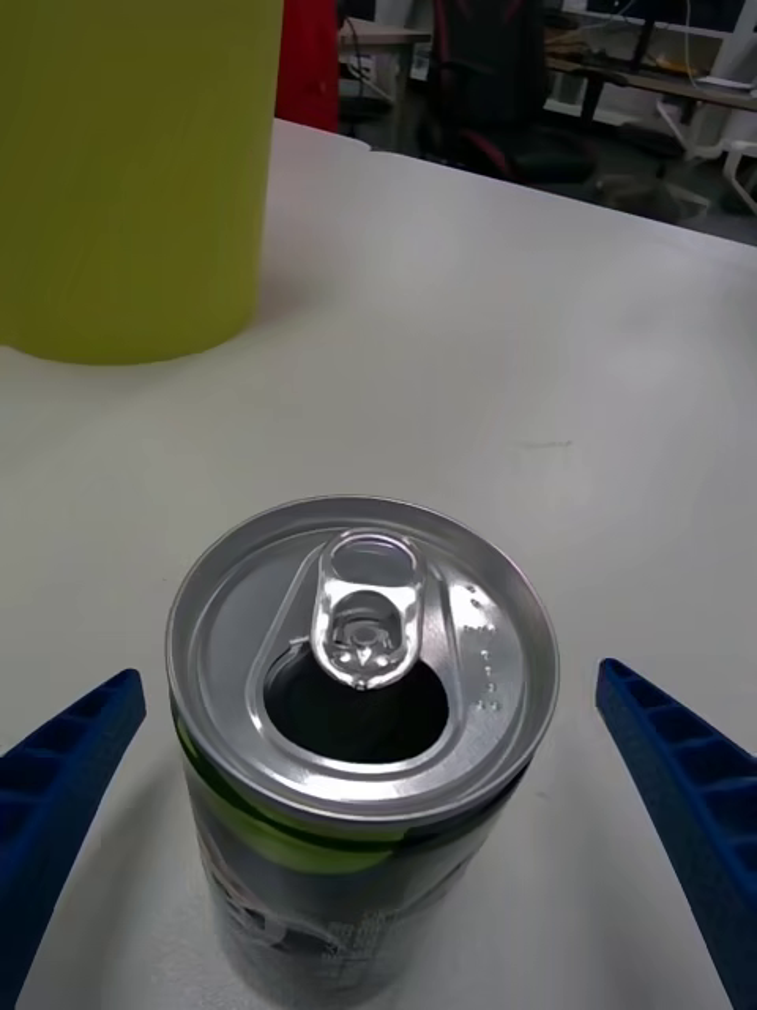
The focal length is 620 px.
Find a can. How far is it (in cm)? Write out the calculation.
Location: (343, 720)
Edge pixels: (188, 779), (554, 706)
Size in the image = √((554 - 188)² + (779 - 706)²) = 373 px
Physical size ≈ 4.7 cm
Distance from the camera = focal length · physical size / size in the image = 620 · 4.7 / 373 = 7.8 cm
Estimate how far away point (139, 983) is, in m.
0.133
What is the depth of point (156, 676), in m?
0.189
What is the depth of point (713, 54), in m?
2.804
